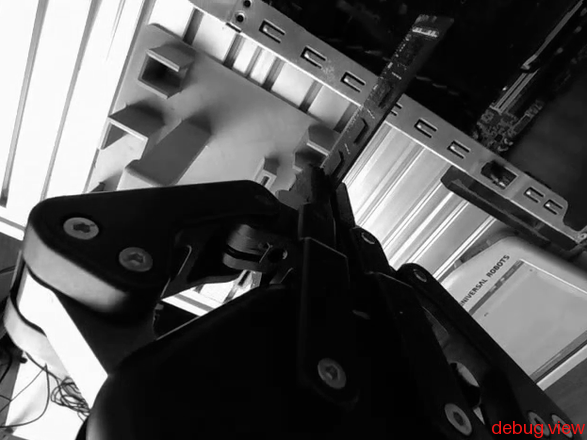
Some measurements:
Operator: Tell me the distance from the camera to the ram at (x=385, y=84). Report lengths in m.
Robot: 0.151 meters
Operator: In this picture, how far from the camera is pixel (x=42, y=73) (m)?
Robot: 0.344 meters
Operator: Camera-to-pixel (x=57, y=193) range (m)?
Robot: 0.408 meters
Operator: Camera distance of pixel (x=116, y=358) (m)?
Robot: 0.068 meters
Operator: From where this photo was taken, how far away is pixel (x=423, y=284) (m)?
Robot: 0.119 meters
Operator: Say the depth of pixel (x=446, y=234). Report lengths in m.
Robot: 0.414 meters
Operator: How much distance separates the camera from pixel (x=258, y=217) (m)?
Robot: 0.110 meters
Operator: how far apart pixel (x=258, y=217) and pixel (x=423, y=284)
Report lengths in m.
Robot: 0.057 meters
